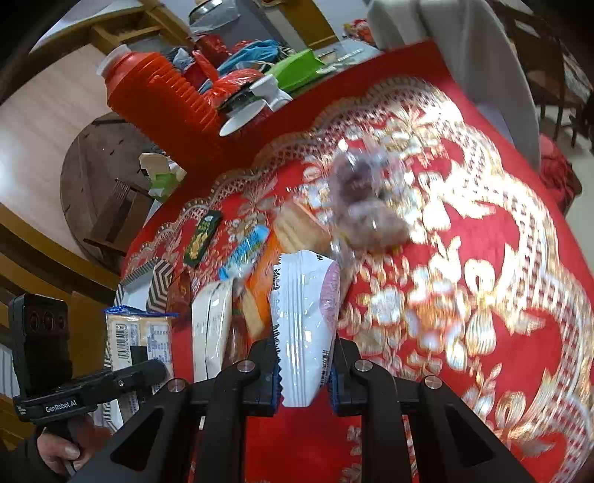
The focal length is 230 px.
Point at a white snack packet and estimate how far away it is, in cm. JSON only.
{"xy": [303, 327], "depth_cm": 7.8}
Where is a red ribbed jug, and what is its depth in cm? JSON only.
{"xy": [160, 100], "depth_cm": 23.1}
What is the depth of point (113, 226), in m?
0.778
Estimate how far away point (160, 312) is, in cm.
30.0
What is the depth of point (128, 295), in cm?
42.9
